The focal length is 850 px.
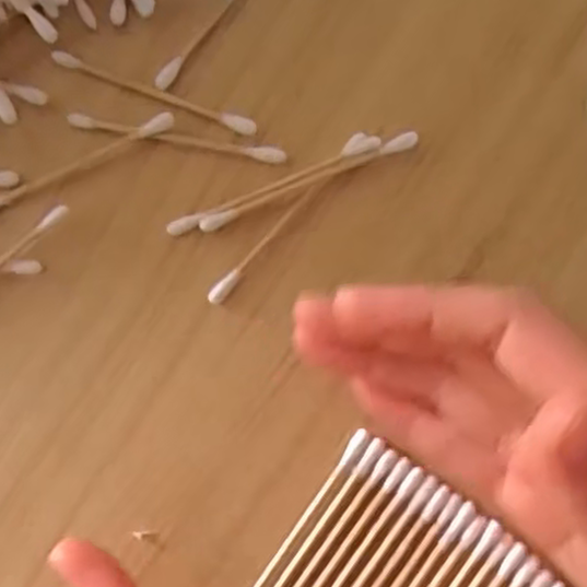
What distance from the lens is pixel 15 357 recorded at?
263 millimetres

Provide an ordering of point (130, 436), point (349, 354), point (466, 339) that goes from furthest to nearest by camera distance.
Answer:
point (130, 436), point (349, 354), point (466, 339)

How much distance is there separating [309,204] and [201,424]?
7.7cm

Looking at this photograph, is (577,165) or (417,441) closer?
(417,441)

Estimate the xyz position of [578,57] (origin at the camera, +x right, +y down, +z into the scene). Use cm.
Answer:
(9.0, -7.5, 27.8)

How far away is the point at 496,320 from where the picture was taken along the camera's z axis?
20.5cm

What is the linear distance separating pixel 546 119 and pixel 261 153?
0.091 metres

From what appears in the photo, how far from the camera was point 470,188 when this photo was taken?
0.273 meters

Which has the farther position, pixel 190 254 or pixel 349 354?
pixel 190 254

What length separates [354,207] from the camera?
0.270 m

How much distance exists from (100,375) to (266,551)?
7.5 cm

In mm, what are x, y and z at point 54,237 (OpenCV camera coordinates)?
(-76, -18, 266)

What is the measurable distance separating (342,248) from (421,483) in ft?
0.249

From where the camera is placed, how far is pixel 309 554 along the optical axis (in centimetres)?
25.2

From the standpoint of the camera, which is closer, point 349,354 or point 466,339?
point 466,339

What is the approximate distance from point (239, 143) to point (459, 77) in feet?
0.242

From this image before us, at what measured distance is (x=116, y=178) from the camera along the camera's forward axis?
0.270 metres

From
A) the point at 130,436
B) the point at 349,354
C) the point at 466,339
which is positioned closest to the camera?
the point at 466,339

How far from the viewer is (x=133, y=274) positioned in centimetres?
26.6

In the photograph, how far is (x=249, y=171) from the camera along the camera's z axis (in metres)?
0.271

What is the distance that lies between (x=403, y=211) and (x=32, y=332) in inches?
4.87

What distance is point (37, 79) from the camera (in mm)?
275

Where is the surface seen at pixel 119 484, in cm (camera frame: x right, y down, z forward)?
(-5.4, 6.0, 25.8)
